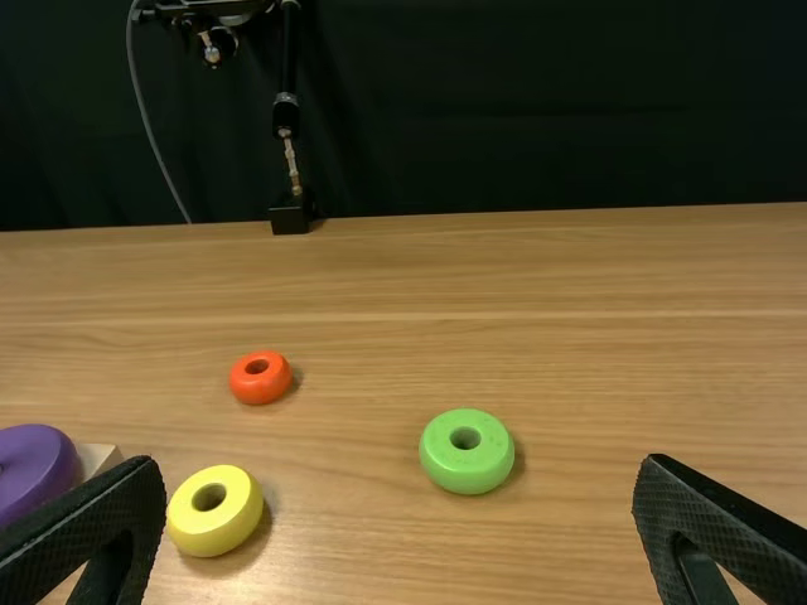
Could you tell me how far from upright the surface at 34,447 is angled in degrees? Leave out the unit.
88
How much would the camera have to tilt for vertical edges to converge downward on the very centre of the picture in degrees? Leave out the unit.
59
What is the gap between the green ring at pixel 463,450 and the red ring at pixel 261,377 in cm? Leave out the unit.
11.2
